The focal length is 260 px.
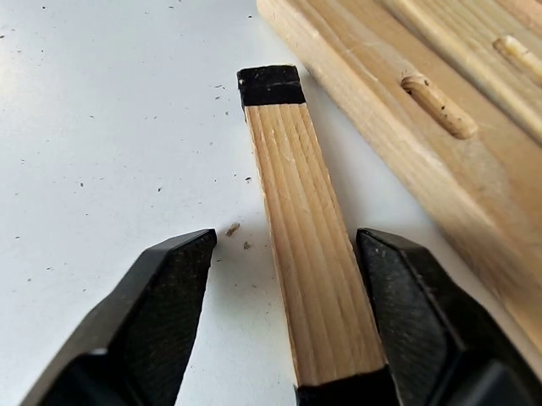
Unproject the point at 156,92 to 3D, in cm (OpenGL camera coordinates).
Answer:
(-6.1, 6.4, -12.9)

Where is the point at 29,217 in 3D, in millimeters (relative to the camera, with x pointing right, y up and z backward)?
(-102, 1, -105)

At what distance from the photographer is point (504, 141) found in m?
0.095

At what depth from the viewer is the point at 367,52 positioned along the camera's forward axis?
0.113m

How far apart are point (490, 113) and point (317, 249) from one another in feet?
0.290

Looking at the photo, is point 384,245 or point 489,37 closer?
point 384,245

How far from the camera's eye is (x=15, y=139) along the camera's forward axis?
0.119m

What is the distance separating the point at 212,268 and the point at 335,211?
5.2 centimetres

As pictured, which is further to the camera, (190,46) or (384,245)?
(190,46)

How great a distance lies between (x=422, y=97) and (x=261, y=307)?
4.31 inches

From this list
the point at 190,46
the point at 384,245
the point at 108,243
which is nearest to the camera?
the point at 384,245

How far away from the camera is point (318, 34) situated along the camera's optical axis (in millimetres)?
118

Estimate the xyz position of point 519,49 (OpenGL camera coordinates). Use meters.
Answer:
(0.113, 0.080, -0.117)

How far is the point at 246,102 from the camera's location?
0.377 ft

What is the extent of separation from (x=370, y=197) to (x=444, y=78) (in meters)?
0.059

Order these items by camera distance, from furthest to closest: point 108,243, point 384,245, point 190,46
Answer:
point 190,46
point 108,243
point 384,245

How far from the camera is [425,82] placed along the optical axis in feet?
0.352

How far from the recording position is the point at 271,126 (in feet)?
0.358

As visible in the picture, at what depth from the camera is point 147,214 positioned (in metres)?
0.106

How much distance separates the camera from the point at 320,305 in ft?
0.278

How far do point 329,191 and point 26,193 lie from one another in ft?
0.417

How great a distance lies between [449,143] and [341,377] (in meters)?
0.088
